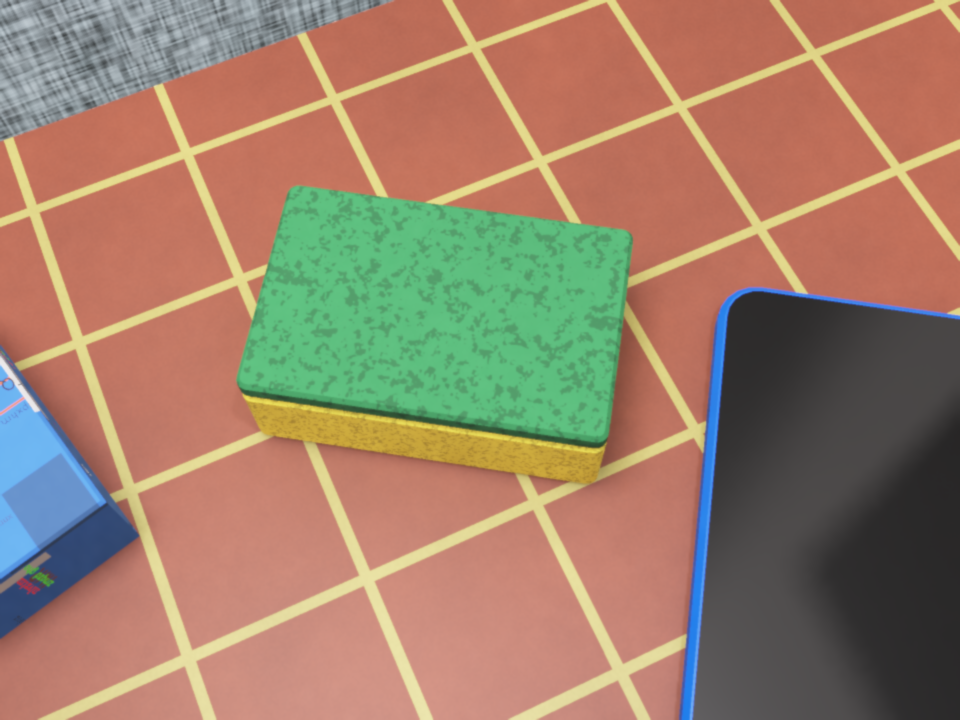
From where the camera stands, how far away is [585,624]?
269mm

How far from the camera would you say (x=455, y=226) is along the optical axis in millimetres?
278

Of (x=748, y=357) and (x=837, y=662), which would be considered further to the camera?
(x=748, y=357)

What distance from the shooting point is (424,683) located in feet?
0.867

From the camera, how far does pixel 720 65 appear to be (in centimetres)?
33.7

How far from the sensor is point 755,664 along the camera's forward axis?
25.7 centimetres

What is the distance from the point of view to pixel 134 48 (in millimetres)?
555

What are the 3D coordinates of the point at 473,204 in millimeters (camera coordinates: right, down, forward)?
(-2, -43, 318)

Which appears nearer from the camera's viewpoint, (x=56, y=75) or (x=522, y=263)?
(x=522, y=263)

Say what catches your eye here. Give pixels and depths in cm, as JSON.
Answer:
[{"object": "sponge", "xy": [439, 333], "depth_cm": 26.6}]

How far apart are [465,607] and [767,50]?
18.7cm

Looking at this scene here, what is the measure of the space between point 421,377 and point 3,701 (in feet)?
0.398

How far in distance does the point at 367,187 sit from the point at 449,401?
88 millimetres

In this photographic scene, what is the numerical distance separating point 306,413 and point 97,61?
0.353 meters

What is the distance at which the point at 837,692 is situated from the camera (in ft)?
0.835

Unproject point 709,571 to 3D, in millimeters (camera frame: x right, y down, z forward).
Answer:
(53, 49, 266)

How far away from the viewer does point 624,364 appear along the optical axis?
0.297 meters

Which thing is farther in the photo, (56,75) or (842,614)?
(56,75)
